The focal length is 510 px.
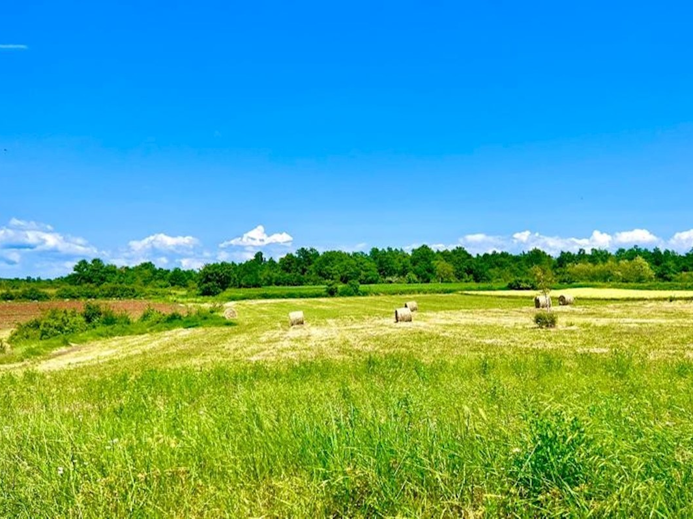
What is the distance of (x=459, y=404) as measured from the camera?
6.50 metres

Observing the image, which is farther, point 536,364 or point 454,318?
point 454,318

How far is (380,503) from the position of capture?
375 centimetres

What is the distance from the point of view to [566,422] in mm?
4004

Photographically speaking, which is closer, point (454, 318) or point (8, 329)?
point (454, 318)

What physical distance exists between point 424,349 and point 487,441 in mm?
17329

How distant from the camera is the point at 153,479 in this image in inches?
180

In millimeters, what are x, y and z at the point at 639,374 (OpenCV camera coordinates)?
(6948, 2724, 11855)

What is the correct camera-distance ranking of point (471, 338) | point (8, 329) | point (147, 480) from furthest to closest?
point (8, 329)
point (471, 338)
point (147, 480)

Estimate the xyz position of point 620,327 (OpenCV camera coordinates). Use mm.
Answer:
(15672, 3925, 28614)

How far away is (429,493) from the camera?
3896mm

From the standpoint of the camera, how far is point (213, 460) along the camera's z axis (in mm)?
4952

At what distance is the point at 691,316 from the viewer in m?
36.2

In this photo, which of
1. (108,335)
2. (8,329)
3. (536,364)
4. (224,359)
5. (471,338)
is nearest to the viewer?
(536,364)

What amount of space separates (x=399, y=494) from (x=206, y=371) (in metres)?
12.4

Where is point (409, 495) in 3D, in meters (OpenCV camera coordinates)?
(0.48, 1.79, 3.84)

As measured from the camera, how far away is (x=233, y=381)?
43.5 ft

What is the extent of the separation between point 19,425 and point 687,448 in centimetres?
676

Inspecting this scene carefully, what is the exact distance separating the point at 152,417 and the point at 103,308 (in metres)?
44.9

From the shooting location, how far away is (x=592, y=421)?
4.33m

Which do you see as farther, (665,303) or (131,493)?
(665,303)

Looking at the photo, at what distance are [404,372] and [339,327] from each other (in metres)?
24.6

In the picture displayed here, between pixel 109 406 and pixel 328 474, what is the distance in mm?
7103
